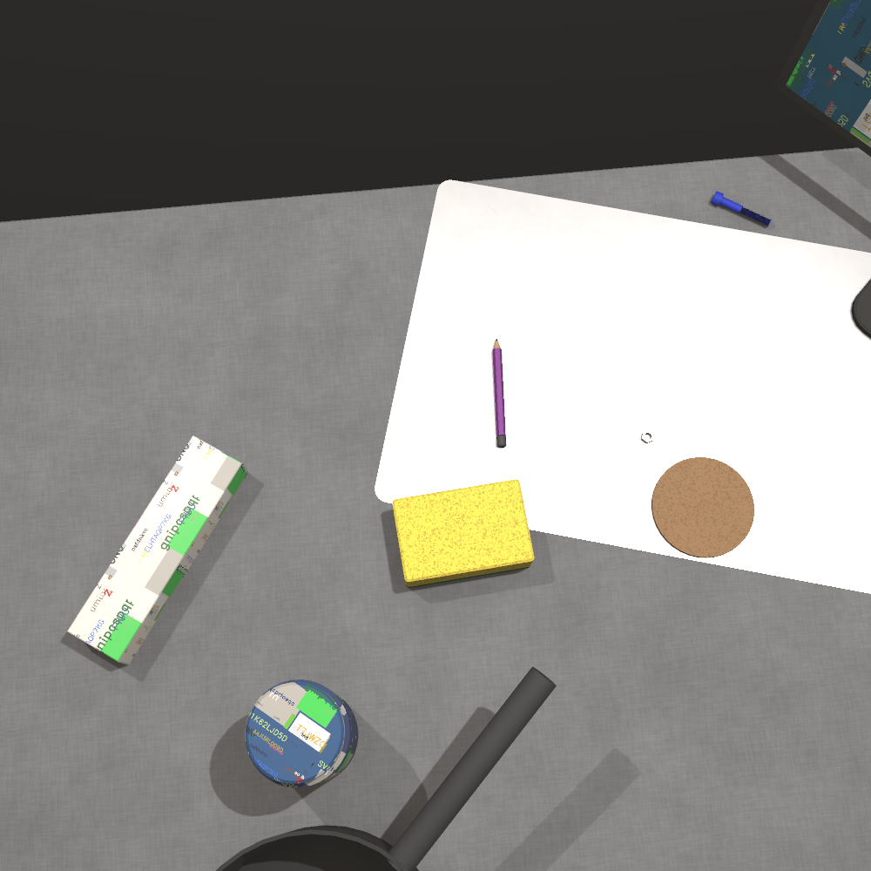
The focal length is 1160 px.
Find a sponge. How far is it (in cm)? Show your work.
Location: (462, 533)
Opposite edges: (399, 544), (527, 522)
Size in pixels = sqrt((527 - 399)^2 + (544 - 522)^2) = 130 px
Real size: about 10.8 cm
Distance = focal length * real size / size in pixels = 1160 * 10.8 / 130 = 96.4 cm
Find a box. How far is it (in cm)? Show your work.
Location: (158, 551)
Opposite edges: (97, 649), (220, 451)
Size in pixels = sqrt((220 - 97)^2 + (649 - 451)^2) = 233 px
Real size: about 19.0 cm
Distance = focal length * real size / size in pixels = 1160 * 19.0 / 233 = 94.6 cm
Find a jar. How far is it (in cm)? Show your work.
Location: (300, 733)
Opposite edges: (301, 679), (301, 786)
Size in pixels = 786 - 679 = 107 px
Real size: about 7.5 cm
Distance = focal length * real size / size in pixels = 1160 * 7.5 / 107 = 81.3 cm
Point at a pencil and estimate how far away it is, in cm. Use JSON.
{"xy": [499, 395], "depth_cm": 103.1}
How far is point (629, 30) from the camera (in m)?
1.362
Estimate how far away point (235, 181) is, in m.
1.615
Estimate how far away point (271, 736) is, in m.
0.837
